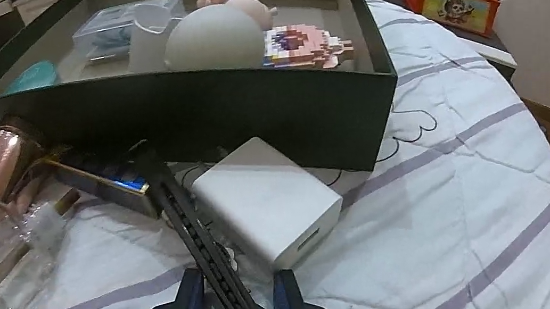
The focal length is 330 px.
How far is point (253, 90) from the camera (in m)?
0.13
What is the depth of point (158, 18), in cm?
18.4
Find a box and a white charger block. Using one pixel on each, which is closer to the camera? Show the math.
Box: at (465, 9), depth ≈ 78.0 cm
White charger block: at (270, 204), depth ≈ 12.2 cm
Depths: 12.2 < 78.0
Answer: white charger block
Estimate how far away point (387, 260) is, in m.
0.12
